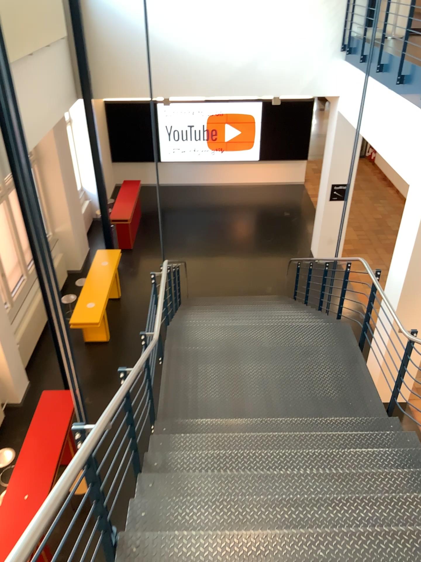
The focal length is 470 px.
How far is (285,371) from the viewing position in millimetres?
4926

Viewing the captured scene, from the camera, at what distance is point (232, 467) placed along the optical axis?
328 cm

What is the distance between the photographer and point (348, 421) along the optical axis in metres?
4.10

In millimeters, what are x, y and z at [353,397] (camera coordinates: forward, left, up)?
(4504, -1379, -1176)

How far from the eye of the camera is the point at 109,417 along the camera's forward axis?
1.95 m

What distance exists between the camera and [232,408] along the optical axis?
4.33 m

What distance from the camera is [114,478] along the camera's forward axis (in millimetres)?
2525

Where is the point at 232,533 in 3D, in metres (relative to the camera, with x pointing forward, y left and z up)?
(2.49, -0.12, -1.37)

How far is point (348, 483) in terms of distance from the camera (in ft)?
9.92

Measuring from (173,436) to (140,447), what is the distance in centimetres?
43

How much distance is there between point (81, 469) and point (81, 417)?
0.24 meters

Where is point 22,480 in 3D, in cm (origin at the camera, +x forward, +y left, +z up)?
(155, 62, -68)

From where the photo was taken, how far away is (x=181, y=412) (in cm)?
427

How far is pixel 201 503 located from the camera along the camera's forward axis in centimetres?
281

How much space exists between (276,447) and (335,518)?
3.24ft
